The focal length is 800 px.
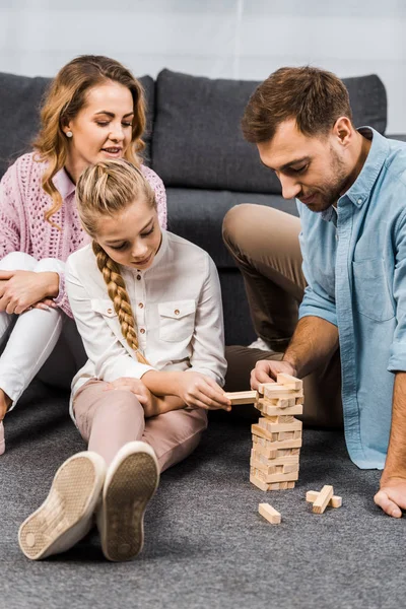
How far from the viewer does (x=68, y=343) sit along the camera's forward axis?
6.61 feet

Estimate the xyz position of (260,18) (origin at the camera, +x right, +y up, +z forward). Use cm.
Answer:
(25, 126, 351)

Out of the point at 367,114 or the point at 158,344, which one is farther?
the point at 367,114

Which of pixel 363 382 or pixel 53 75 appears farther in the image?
pixel 53 75

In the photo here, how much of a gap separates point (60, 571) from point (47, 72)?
273 centimetres

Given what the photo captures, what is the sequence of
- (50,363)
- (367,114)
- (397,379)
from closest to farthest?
(397,379) < (50,363) < (367,114)

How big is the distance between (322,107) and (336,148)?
0.09m

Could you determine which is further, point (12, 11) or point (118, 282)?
point (12, 11)

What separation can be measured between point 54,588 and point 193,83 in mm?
2305

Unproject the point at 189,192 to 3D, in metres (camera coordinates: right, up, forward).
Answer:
(-0.05, 0.41, 2.90)

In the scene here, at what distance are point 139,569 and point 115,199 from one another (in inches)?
27.8

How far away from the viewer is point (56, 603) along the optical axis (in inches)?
43.4

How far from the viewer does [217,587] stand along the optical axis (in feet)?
3.82

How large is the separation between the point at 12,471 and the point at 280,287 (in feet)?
2.98

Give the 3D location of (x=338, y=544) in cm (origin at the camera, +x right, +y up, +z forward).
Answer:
(23, -40, 133)

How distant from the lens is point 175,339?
175 cm

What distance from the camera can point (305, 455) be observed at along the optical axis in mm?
1794

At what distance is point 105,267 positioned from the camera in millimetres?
1696

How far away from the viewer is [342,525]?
1416 millimetres

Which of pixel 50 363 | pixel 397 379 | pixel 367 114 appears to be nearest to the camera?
pixel 397 379

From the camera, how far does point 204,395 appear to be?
1530mm

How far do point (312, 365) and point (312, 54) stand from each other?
2.16m

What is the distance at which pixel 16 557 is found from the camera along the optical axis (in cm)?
125
